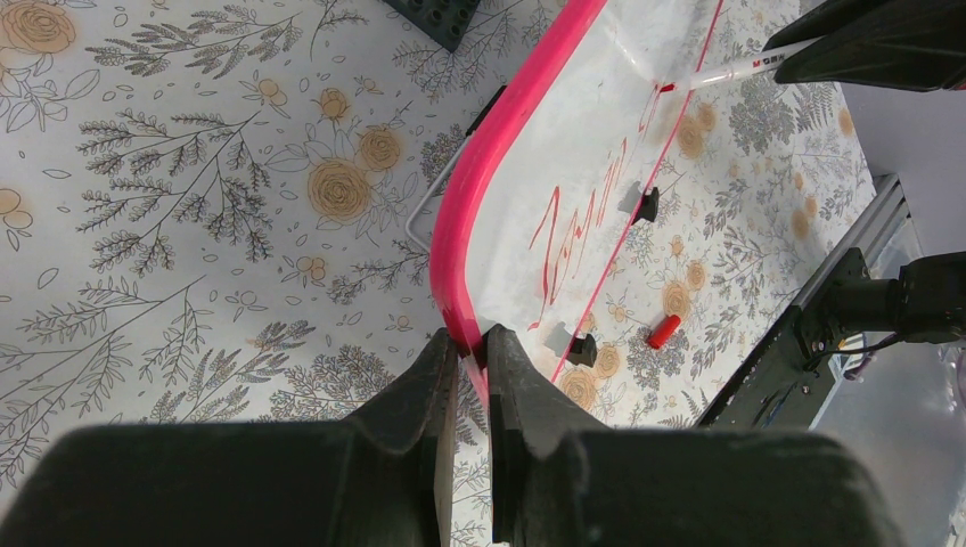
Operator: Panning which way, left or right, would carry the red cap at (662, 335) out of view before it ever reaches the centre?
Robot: left
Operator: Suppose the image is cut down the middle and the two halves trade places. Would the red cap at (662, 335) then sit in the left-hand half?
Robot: yes
